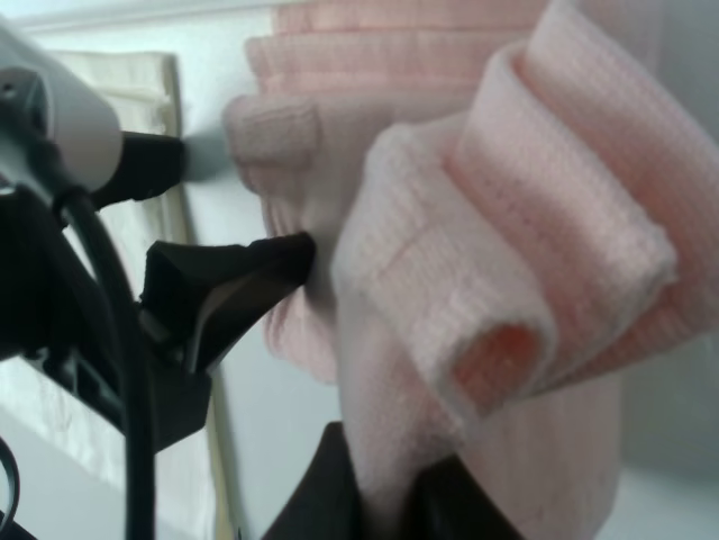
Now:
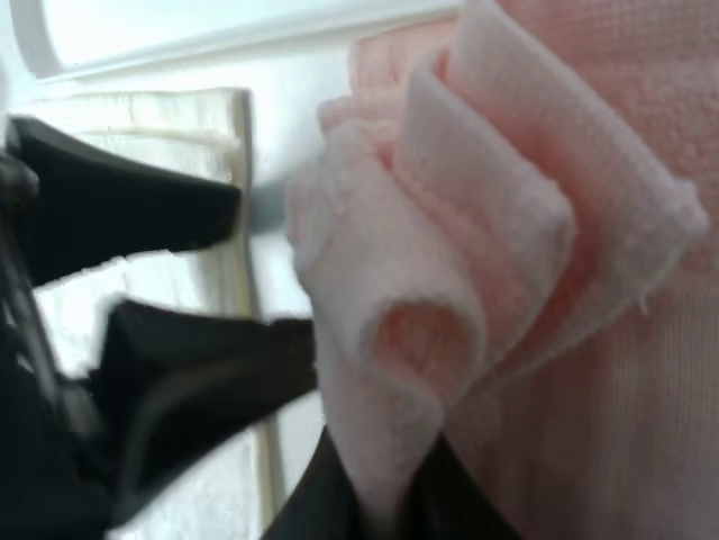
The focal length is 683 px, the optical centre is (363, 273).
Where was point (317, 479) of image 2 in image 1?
on the gripper
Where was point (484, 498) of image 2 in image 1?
on the gripper
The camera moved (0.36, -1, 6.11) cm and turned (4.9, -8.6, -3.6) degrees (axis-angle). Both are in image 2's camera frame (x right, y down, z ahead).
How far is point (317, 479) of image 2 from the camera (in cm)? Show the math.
In image 1: it moves with the camera, so can't triangulate
Estimated depth ≈ 9.5 cm
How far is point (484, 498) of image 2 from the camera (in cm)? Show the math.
In image 1: it moves with the camera, so can't triangulate
Estimated depth ≈ 9.3 cm
